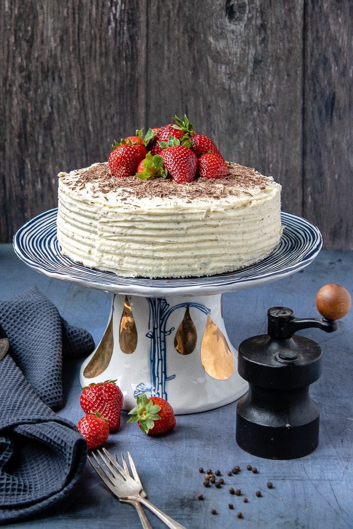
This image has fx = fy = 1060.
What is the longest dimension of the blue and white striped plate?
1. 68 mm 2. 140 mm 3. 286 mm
3
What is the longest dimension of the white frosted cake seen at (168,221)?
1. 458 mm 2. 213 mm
2
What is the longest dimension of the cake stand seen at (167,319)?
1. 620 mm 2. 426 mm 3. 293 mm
3
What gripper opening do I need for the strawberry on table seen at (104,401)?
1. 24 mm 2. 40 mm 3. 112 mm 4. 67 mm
2
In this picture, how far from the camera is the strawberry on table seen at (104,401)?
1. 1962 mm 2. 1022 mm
2
